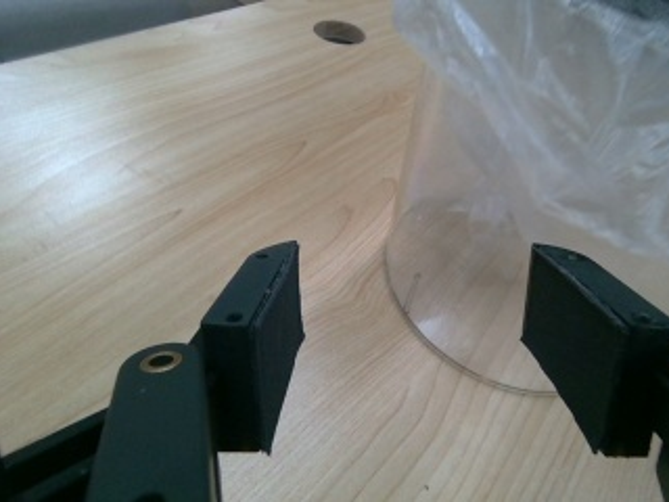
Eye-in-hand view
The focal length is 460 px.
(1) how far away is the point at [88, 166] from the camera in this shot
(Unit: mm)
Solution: 271 mm
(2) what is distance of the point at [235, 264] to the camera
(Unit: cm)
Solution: 23.7 cm
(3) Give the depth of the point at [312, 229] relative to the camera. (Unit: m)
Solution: 0.259 m
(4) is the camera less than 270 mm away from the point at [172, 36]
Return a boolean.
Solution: false
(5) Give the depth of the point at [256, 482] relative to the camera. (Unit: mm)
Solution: 173 mm
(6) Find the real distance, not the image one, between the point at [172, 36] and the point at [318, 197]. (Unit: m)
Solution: 0.216 m
